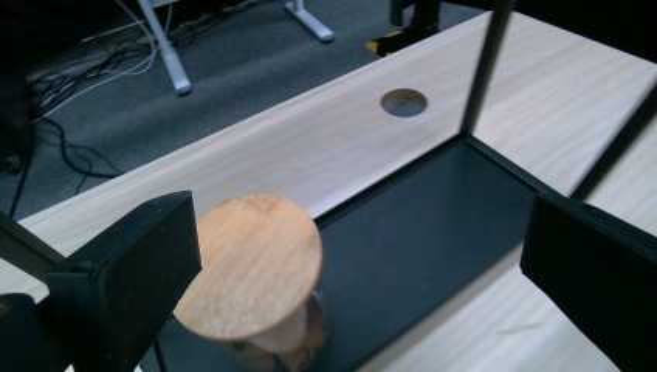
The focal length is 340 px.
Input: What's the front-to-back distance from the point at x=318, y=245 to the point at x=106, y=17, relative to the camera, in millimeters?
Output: 1554 mm
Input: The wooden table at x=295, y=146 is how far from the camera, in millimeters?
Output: 336 mm
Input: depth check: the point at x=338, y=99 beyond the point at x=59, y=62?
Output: no
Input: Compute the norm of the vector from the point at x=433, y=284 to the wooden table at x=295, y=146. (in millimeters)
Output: 187 mm
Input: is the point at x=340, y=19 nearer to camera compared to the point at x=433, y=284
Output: no
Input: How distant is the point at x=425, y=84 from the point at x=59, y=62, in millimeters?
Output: 2059 mm
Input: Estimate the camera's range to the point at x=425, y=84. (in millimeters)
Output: 381 mm
